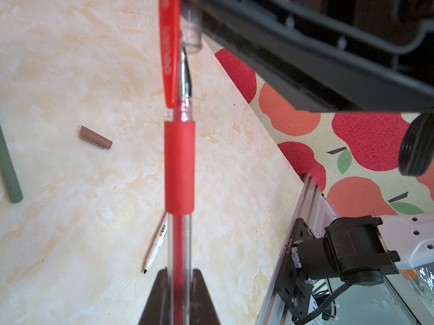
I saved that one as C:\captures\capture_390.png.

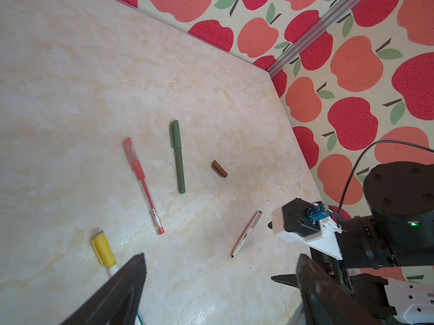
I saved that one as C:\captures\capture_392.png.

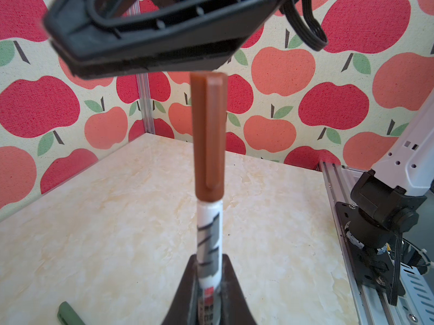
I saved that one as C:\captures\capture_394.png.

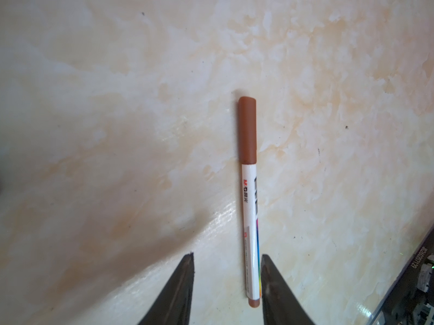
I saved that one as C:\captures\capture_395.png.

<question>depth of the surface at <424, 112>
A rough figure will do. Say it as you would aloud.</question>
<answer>twenty-four centimetres</answer>
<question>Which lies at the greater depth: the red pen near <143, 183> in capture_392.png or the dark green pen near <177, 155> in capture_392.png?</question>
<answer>the dark green pen</answer>
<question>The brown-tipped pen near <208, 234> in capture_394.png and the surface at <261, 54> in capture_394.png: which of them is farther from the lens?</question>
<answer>the surface at <261, 54> in capture_394.png</answer>
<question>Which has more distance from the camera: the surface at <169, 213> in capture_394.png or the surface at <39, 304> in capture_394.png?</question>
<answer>the surface at <169, 213> in capture_394.png</answer>
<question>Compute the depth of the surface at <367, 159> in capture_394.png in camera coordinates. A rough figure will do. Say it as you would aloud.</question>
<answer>sixty-three centimetres</answer>
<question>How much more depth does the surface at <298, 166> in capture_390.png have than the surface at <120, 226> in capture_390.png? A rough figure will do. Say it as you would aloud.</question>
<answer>forty-nine centimetres</answer>
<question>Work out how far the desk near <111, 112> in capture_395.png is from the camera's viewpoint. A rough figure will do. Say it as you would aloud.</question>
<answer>ten centimetres</answer>
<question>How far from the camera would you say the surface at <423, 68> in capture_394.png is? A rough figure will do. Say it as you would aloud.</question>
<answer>forty-nine centimetres</answer>
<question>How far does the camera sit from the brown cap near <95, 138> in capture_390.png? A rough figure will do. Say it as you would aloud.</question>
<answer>twenty-six centimetres</answer>
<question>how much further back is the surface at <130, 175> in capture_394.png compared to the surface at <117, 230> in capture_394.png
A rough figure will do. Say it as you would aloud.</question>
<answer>sixteen centimetres</answer>
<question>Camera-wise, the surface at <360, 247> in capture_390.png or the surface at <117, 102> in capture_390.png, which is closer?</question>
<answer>the surface at <117, 102> in capture_390.png</answer>
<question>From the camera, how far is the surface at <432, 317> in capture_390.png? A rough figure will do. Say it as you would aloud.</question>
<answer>seventy-six centimetres</answer>
